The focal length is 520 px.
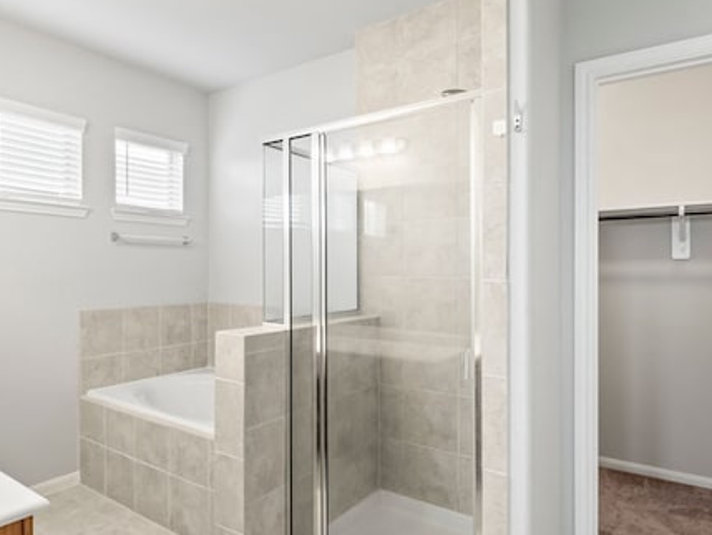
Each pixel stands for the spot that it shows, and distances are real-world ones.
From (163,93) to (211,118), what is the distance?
45 cm

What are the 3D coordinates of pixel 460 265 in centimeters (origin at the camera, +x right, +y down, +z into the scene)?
(35, -1, 187)

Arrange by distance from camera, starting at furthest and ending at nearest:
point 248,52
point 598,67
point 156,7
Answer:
point 248,52 > point 156,7 > point 598,67

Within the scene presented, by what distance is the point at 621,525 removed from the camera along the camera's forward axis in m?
2.86

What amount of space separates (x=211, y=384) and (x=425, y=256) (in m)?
2.03

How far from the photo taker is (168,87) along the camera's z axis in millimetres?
3629

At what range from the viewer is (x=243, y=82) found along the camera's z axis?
12.4ft

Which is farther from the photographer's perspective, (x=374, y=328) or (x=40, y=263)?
(x=40, y=263)

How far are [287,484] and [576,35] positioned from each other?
2092 mm

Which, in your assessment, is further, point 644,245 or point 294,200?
point 644,245

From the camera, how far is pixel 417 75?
286cm

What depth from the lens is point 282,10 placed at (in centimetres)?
277

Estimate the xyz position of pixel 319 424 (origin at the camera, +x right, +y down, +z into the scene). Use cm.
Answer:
(-16, 67, 221)

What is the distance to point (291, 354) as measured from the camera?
7.26ft

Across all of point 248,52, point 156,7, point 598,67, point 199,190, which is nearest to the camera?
point 598,67

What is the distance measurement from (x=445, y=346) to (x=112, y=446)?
2.06 m

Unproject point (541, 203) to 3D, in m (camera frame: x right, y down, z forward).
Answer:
(0.58, -0.20, 1.74)

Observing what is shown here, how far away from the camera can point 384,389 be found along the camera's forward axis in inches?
87.1

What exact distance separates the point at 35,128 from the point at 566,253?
283 centimetres

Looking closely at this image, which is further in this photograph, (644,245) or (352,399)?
(644,245)

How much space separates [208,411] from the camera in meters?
3.32

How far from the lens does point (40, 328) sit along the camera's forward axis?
2800 mm

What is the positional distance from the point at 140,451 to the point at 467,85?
2569 mm
